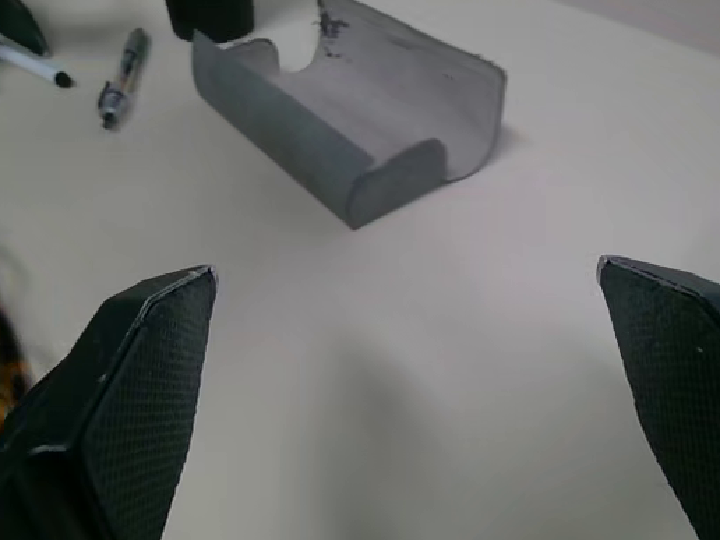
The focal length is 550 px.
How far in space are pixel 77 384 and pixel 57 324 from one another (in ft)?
0.519

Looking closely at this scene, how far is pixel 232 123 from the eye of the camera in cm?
29.0

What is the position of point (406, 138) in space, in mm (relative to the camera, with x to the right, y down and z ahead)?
(25, -70, 290)

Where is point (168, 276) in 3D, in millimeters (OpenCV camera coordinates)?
(-30, 1, 86)

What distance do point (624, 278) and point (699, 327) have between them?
2.1 centimetres

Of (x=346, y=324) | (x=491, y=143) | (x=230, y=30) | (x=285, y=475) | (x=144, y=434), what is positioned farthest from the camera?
(x=230, y=30)

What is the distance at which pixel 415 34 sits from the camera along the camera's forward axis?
0.921 ft

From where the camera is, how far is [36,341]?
7.58 inches

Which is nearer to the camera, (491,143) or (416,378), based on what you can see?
(416,378)

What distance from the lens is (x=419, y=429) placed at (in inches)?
6.66

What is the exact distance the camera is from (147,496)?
0.229 feet

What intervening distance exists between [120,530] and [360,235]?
181 millimetres

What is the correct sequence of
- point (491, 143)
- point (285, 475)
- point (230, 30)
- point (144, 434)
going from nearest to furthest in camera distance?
point (144, 434)
point (285, 475)
point (491, 143)
point (230, 30)

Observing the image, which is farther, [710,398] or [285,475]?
[285,475]

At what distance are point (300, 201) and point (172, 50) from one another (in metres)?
0.198

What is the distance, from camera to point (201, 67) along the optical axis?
0.288 m

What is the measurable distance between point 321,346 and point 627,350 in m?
0.115

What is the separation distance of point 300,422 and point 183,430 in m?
0.090

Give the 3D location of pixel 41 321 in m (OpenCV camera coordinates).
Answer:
(-0.116, 0.019, 0.199)

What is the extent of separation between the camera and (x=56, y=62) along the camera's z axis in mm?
357

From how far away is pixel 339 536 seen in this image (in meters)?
0.146

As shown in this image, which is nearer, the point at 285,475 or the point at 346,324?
the point at 285,475

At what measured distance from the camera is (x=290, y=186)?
0.263 metres
